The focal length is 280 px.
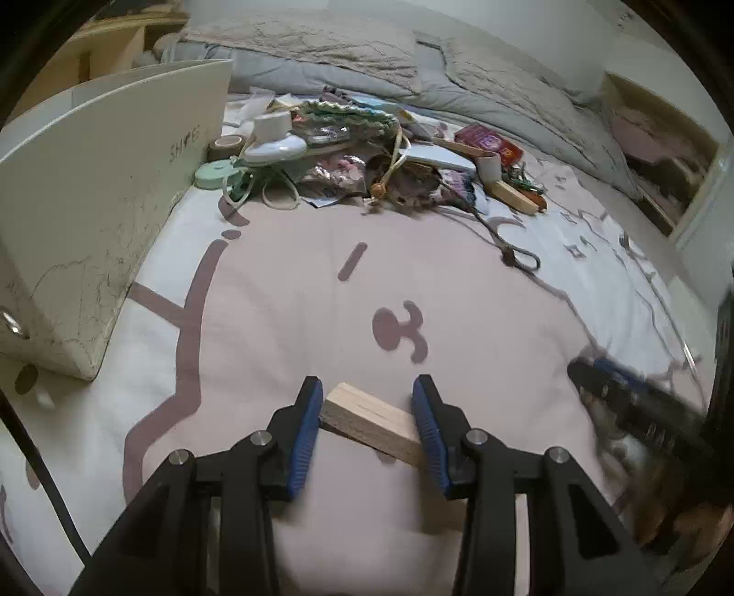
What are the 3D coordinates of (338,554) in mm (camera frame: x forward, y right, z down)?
(74, -9, 86)

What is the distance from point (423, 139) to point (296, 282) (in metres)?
0.224

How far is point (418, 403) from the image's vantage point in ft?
0.349

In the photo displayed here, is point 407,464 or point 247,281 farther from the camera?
point 247,281

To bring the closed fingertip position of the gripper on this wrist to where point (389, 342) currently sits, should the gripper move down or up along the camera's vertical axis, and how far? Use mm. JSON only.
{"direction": "up", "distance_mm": 21}

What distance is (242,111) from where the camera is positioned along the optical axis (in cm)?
25.4

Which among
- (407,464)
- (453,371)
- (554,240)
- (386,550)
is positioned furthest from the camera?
(554,240)

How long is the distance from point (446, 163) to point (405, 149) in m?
0.065

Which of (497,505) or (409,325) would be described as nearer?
(497,505)

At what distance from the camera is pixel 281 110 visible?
182 mm

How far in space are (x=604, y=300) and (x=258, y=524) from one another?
0.323 meters

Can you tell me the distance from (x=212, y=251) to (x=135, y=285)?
0.054 meters

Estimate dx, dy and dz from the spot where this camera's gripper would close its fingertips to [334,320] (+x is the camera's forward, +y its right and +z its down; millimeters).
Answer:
(9, -15, -32)

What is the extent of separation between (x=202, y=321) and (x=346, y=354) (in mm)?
73

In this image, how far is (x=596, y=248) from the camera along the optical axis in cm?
28.6

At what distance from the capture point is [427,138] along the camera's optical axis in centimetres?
25.4

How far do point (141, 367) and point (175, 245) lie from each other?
8.8 centimetres

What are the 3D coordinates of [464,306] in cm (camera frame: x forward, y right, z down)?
(16.1, 6.0, -0.5)

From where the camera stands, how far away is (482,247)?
0.676 ft

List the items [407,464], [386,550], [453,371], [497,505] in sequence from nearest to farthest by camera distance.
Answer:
[497,505] < [386,550] < [407,464] < [453,371]

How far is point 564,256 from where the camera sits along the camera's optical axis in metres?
0.242

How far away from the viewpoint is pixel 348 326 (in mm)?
138

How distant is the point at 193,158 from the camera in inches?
7.55

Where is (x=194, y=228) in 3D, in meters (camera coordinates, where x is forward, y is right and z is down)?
(0.165, -0.118, -0.060)

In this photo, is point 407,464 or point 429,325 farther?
point 429,325

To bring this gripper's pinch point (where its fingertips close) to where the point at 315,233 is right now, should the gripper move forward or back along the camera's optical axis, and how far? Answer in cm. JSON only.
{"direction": "forward", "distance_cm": 5.0}

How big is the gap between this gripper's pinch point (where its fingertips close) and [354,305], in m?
0.043
